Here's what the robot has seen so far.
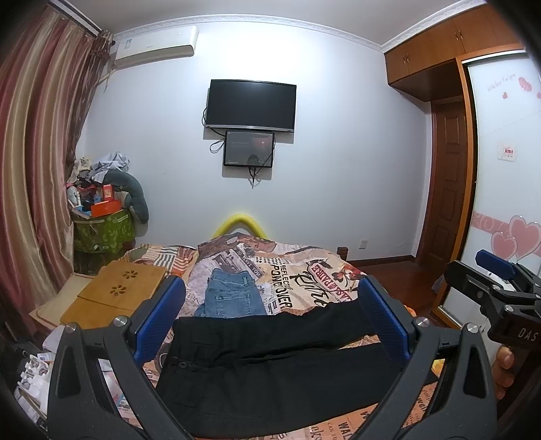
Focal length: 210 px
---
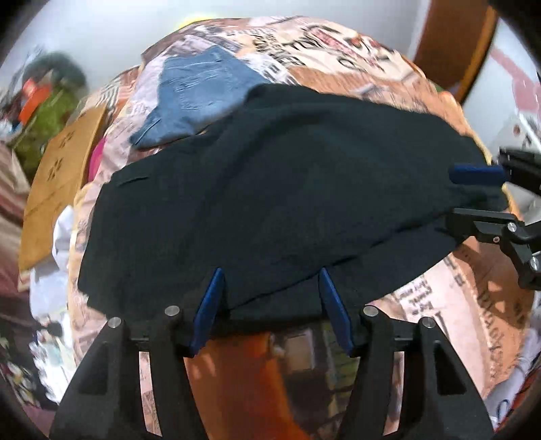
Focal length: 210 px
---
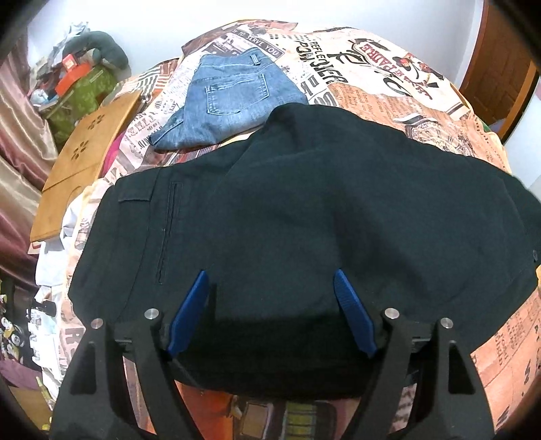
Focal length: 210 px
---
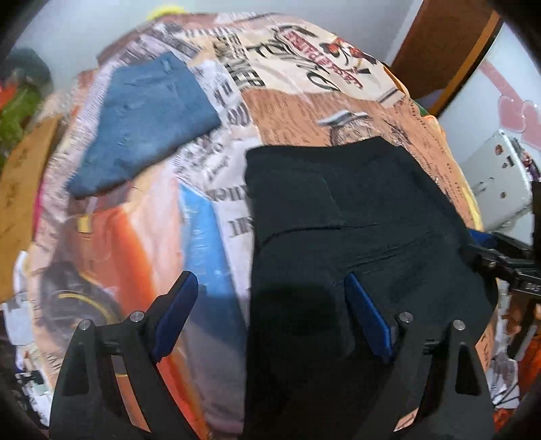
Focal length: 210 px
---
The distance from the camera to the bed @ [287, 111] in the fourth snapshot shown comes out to 0.26 m.
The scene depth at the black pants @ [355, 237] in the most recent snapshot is 0.13 m.
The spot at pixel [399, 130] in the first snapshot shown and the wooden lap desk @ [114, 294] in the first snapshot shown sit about 2.67 m from each other.
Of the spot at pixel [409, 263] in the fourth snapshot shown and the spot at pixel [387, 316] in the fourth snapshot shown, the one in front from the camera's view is the spot at pixel [387, 316] in the fourth snapshot shown.
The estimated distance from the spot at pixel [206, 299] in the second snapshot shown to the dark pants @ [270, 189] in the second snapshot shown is 0.09 m.
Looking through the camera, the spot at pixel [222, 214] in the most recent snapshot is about 0.17 m away.
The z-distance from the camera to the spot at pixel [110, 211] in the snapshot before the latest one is 0.18 m.
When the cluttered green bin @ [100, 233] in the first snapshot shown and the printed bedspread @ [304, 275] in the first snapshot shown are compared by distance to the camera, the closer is the printed bedspread.
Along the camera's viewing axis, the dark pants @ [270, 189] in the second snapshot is 0.15 m out.
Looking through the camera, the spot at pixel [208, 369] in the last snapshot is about 0.11 m away.
